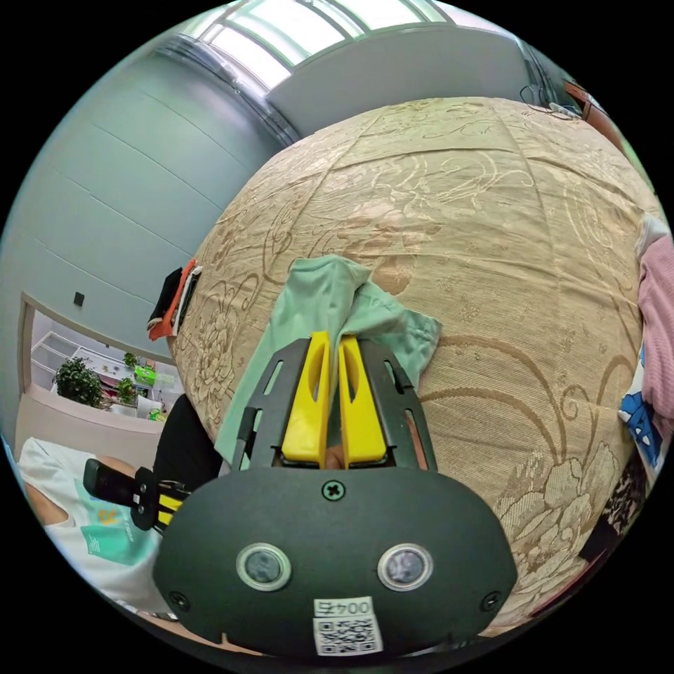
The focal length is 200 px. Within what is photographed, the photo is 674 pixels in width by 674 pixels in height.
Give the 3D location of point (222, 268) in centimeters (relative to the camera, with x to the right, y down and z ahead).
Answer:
(-49.6, -31.3, 71.1)

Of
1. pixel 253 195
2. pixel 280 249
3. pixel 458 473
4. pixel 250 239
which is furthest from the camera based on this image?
pixel 253 195

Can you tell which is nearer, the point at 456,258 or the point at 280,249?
the point at 456,258

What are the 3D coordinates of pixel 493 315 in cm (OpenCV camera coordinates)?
(19.5, -3.4, 20.1)

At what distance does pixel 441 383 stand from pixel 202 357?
66.3 centimetres

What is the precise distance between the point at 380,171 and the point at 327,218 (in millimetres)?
202

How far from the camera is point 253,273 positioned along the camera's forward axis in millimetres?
531

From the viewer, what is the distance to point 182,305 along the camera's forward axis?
2.701 ft

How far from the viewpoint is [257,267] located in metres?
0.53

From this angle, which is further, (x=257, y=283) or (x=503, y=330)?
(x=257, y=283)

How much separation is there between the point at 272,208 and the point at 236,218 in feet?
1.35

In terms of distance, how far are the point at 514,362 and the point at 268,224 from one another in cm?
77.0

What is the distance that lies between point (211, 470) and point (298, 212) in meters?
0.89

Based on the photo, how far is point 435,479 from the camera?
0.05 meters

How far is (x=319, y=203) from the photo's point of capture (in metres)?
0.48

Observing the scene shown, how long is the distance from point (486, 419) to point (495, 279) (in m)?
0.18

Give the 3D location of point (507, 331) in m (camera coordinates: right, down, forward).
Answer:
(0.206, -0.013, 0.186)

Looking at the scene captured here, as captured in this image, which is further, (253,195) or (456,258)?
(253,195)

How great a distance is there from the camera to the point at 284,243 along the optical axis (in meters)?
0.49

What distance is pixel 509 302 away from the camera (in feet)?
0.63

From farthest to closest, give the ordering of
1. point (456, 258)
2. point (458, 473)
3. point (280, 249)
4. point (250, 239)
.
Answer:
point (250, 239)
point (280, 249)
point (456, 258)
point (458, 473)

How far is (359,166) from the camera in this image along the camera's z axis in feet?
1.47

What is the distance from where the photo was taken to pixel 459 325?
0.726ft
